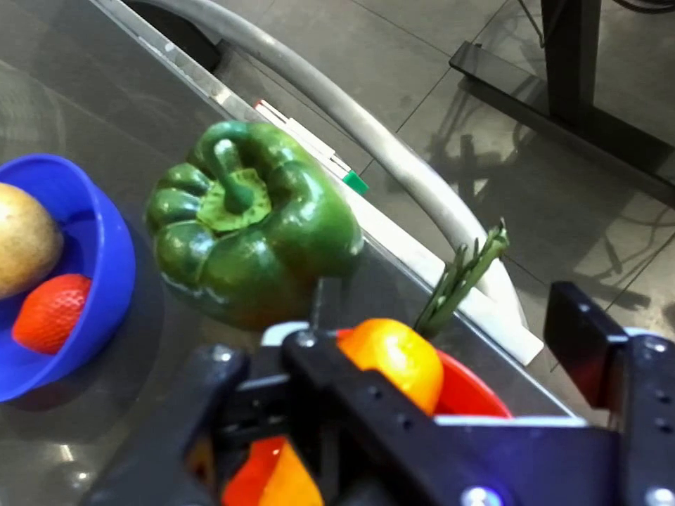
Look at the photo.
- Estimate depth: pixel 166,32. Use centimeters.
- 133.3 centimeters
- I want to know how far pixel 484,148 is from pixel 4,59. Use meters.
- 0.966 meters
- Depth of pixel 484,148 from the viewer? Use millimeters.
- 1171 millimeters
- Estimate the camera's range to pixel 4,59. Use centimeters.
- 42.0 centimeters
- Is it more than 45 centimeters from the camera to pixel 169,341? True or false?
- false
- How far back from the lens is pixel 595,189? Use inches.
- 42.0 inches
